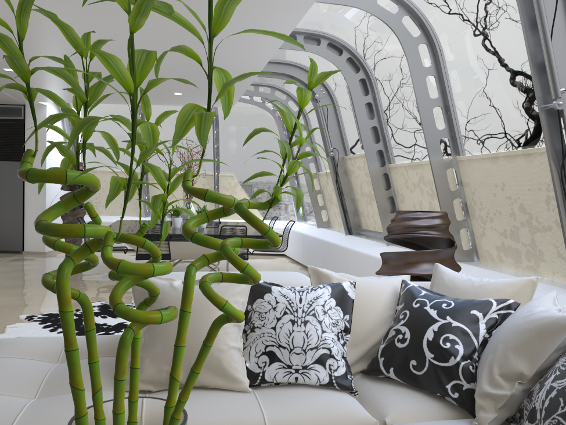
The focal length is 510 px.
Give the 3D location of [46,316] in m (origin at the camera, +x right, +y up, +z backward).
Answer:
(-2.42, -1.06, -5.27)

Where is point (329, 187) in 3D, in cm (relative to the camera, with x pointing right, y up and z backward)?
(80, 43, -891)

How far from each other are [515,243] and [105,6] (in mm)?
4044

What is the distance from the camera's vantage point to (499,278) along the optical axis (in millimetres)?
4182

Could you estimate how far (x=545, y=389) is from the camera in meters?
1.72

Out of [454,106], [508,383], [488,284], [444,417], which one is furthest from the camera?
[454,106]

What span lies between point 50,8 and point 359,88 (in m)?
3.45

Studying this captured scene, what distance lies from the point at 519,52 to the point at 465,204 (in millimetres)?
1589

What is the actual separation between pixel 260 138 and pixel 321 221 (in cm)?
256

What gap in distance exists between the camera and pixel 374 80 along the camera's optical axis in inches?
245

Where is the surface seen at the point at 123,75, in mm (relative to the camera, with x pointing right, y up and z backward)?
(-206, 177, -667)

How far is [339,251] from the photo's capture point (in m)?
7.43

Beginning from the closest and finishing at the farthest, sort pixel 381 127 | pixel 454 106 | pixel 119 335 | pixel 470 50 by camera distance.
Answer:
1. pixel 119 335
2. pixel 470 50
3. pixel 454 106
4. pixel 381 127

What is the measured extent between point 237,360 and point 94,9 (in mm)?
3642

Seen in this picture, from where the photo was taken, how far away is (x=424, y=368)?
7.34 feet

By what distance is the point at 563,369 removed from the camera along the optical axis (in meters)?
1.70

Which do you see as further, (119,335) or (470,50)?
(470,50)

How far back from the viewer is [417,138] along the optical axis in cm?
560

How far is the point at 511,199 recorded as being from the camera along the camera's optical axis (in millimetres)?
4230

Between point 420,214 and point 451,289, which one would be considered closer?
point 451,289

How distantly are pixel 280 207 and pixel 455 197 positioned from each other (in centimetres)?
669

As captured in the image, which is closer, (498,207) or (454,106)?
(498,207)

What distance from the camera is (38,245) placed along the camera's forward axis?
1009 cm
